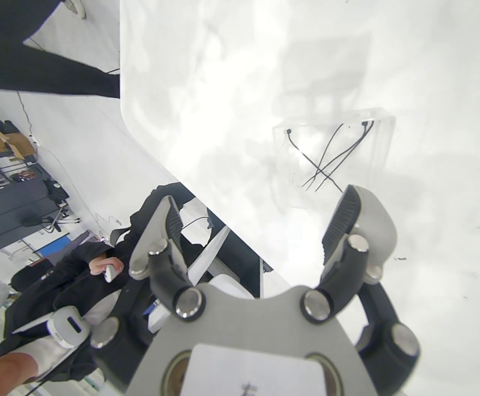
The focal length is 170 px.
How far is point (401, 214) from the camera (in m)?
0.176
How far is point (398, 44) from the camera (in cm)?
12.2
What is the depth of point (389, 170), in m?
0.162
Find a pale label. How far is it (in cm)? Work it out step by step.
Location: (258, 371)
Opposite edges: (186, 370), (323, 370)
Size in the image = 323 - 186 = 137 px
True size ~ 3.4 cm
Depth = focal length * true size / size in the image = 170 * 3.4 / 137 = 4.2 cm
